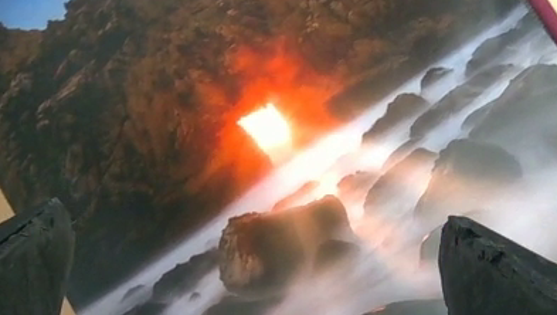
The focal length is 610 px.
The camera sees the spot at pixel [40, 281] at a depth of 12.7cm.
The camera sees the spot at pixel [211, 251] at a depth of 33.9cm.
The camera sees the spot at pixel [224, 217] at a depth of 33.9cm.
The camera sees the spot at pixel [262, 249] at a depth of 33.5cm.
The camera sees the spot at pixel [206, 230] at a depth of 34.0cm.
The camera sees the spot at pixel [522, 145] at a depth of 32.3cm.
